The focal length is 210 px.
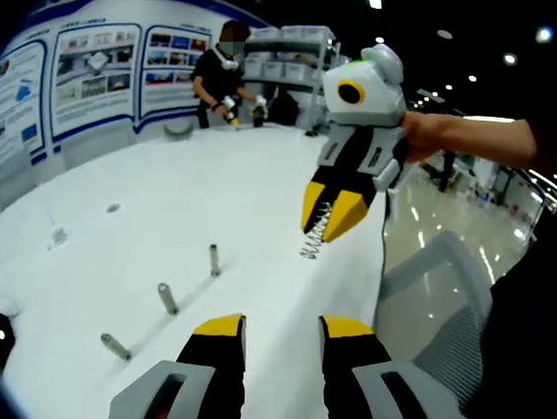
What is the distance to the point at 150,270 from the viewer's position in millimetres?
276

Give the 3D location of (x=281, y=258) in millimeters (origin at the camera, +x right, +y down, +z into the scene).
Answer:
(6, 85, 356)

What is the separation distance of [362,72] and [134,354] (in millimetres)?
387

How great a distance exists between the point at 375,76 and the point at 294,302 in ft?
0.969

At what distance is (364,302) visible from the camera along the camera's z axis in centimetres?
28.8

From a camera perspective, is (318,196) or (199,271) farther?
(199,271)

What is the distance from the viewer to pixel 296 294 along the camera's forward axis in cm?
29.3

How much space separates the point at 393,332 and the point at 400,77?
33.3 centimetres

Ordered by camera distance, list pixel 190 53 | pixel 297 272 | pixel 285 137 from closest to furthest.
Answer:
pixel 297 272, pixel 285 137, pixel 190 53

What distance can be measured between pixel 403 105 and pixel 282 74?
2.541m

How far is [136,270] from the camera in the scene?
268mm

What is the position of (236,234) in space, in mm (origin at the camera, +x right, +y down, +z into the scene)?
(-82, 49, 392)

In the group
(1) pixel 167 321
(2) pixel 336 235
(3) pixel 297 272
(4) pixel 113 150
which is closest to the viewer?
(2) pixel 336 235

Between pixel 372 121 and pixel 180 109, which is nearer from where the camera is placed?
pixel 372 121

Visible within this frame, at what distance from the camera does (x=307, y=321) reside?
25.3 cm

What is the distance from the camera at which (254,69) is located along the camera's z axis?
226.8cm

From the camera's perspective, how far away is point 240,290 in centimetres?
28.4

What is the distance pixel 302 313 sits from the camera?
26.4cm

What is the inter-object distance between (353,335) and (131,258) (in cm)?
36.2

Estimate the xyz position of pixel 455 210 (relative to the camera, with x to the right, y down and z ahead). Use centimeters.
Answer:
(351.1, -3.7, 296.3)

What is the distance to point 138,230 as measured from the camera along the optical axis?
34.7 cm

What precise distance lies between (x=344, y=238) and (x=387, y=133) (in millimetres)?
299

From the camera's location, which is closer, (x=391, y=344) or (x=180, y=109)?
(x=391, y=344)
